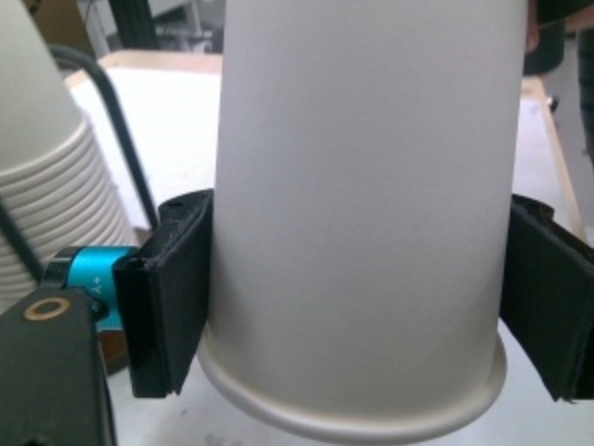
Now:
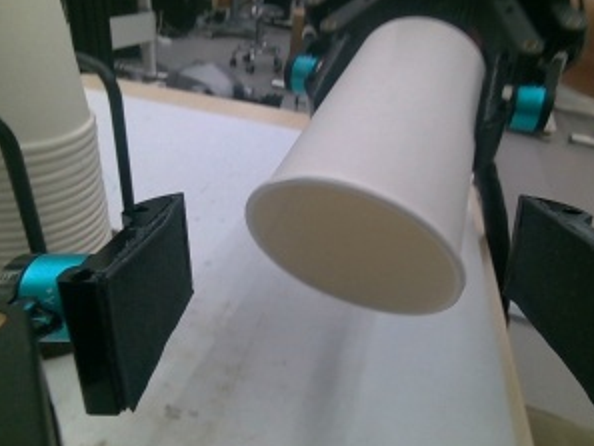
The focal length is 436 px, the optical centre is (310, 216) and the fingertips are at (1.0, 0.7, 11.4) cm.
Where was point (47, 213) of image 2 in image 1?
[51, 237]
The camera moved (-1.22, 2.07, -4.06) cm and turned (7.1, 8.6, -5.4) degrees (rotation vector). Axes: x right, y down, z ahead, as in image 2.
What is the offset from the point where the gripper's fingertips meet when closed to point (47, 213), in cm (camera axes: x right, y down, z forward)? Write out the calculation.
Match in image 1: (51, 237)
Lens distortion: small
With the camera's turn undone = (51, 237) rotated by (-7.1, -8.6, 5.4) degrees = (-54, 266)
Parallax in x = -54 - 47 = -101 px
Pixels from centre = -54 - 310 = -364 px
Depth = (focal length * move right - pixels from centre * move ahead) / parallax = (436 * (-1.22) - (-364) * (-4.06)) / (-101) = (-531.92 - 1477.84) / (-101) = -2009.76 / (-101) = 19.9 cm
Right of the camera = (x - centre x) * depth / focal length = (47 - 310) * 19.9 / 436 = -12.0 cm
Down from the camera = (y - centre y) * depth / focal length = (213 - 216) * 19.9 / 436 = -0.1 cm
From the fingertips = (right, down, depth) - fingertips = (-12.0, -0.1, 19.9) - (1.0, 0.7, 11.4) = (-13.0, -0.8, 8.5) cm
Between the fingers? no
